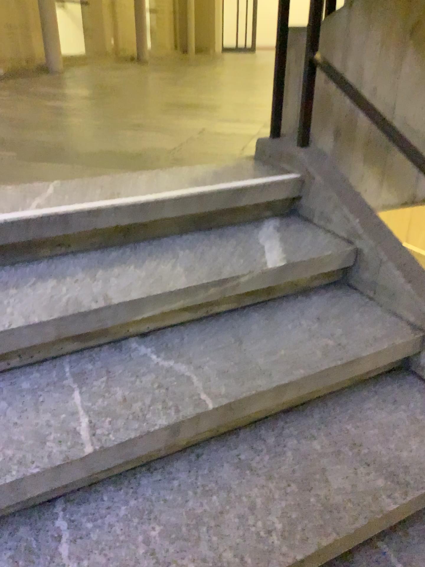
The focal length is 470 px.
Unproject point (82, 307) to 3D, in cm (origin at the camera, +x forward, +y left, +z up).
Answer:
(123, 34, -8)

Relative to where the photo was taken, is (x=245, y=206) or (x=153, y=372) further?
(x=245, y=206)

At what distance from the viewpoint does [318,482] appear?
1114 millimetres

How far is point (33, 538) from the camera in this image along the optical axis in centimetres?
99

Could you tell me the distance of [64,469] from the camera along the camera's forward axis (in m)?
1.00

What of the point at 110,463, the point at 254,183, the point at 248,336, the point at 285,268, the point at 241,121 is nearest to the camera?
the point at 110,463

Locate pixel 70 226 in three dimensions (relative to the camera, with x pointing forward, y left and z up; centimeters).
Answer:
(145, 43, 16)

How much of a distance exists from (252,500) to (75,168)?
1378 mm

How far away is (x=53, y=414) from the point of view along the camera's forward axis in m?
1.10

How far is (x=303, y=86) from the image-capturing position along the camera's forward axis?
2.01 meters

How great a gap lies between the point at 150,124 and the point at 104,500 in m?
2.20

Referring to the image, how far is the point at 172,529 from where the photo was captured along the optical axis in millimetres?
1012

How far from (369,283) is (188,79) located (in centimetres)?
377

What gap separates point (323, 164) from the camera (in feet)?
5.86

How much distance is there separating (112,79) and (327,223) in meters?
3.78

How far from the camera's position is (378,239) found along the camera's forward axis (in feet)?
4.99

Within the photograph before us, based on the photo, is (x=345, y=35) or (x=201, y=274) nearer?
(x=201, y=274)

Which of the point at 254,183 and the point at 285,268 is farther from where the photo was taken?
the point at 254,183

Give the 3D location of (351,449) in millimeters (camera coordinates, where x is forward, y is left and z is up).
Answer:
(1206, -357, -438)

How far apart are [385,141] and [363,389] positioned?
34.5 inches

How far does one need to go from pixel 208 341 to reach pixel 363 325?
48 cm

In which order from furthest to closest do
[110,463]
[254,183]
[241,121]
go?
[241,121] → [254,183] → [110,463]

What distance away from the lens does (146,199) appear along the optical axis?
1.56 m
